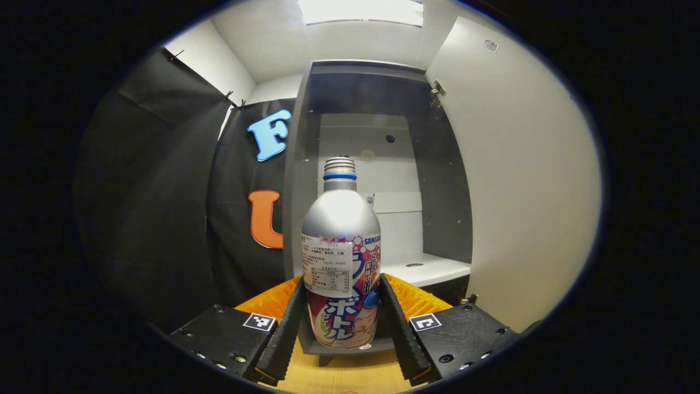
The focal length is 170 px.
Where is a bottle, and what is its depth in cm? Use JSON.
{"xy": [341, 234], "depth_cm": 10.3}
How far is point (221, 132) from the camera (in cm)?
75.2
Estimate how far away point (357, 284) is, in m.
0.10
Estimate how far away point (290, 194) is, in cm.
25.8
